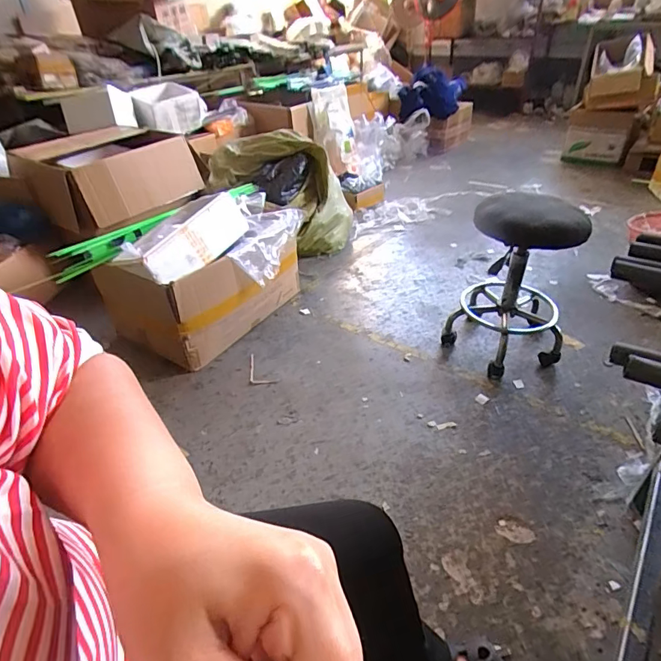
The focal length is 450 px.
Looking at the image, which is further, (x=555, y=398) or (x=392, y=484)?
(x=555, y=398)

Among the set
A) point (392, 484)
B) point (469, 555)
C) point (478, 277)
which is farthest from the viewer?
point (478, 277)

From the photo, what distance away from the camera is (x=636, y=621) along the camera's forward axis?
722 mm

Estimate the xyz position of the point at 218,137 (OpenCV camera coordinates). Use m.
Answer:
(-0.597, -1.027, 2.387)

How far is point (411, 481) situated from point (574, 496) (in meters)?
0.40

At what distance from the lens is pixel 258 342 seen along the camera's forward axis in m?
1.64

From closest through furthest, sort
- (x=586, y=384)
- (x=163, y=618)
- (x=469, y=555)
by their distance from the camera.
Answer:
(x=163, y=618) < (x=469, y=555) < (x=586, y=384)

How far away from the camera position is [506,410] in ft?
4.43

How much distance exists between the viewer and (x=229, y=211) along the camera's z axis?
1.47m

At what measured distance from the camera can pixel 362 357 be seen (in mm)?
1565

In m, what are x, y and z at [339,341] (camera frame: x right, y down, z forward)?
(0.032, 0.041, 1.648)

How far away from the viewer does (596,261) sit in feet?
6.47

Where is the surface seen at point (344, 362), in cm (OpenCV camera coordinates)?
(4.7, 10.9, 154.9)

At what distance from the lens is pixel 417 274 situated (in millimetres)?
2002

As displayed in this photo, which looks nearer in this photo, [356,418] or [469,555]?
[469,555]

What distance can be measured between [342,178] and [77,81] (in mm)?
1377

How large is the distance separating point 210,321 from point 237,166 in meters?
0.85

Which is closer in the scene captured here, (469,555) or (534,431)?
(469,555)

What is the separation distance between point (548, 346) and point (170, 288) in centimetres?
128.3

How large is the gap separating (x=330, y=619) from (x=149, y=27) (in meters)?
2.54

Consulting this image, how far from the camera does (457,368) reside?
4.942 ft

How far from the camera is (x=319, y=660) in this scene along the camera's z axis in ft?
0.46

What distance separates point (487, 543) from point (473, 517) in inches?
2.68
